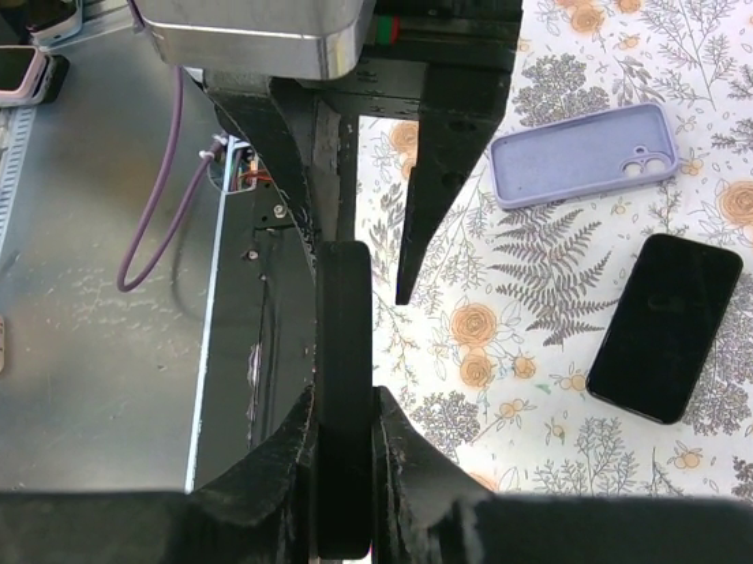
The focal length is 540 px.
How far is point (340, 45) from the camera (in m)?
0.099
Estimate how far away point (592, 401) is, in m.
0.423
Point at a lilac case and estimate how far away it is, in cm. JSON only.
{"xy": [615, 149], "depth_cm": 47.2}
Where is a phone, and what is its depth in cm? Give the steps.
Pixel: (647, 368)
Edges: (629, 409), (698, 243)
Size in pixels = √((698 - 629)² + (409 - 243)²) = 180 px
Physical size ≈ 14.5 cm
Distance = focal length × physical size / size in pixels = 540 × 14.5 / 180 = 43.5 cm
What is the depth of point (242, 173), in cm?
60.8
